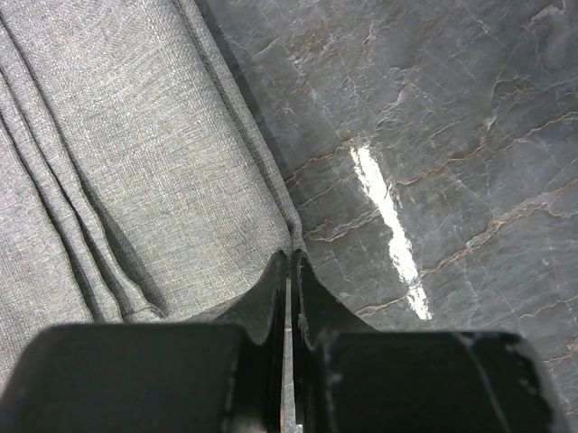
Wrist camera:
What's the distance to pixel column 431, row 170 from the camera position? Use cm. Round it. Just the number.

15

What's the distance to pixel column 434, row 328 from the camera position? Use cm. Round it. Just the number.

16

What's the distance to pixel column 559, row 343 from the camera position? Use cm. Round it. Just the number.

16

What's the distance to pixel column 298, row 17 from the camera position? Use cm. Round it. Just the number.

14

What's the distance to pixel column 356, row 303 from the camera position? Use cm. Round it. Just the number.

16

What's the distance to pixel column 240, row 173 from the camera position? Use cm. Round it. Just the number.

14

